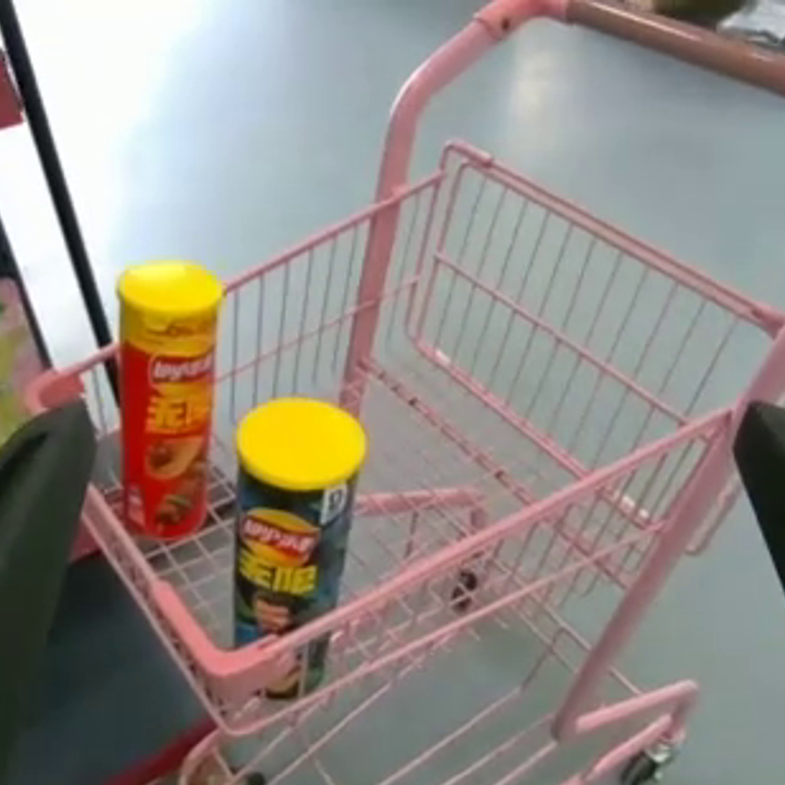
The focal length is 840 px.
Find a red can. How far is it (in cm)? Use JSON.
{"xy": [166, 396], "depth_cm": 56.7}
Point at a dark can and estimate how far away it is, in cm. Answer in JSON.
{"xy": [294, 533], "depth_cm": 43.9}
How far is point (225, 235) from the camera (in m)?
2.109
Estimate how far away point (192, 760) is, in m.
1.021
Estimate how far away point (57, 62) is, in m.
2.764
